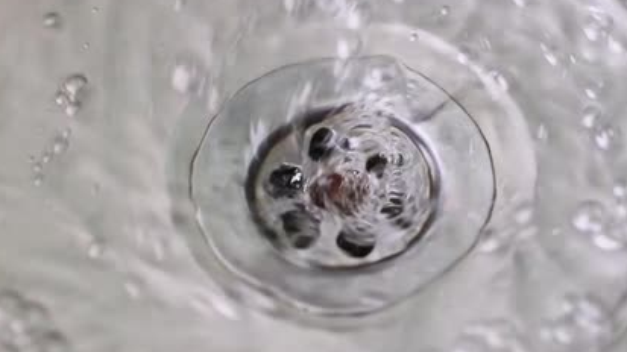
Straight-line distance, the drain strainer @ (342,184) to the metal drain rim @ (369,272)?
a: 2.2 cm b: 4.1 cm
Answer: a
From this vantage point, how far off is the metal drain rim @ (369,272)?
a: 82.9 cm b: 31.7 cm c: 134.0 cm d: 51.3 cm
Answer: b
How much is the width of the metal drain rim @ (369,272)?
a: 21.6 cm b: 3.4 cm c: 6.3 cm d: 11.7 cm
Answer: c
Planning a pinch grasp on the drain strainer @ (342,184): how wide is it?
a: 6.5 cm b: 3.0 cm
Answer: a
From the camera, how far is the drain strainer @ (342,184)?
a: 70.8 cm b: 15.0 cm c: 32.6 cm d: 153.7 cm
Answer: c
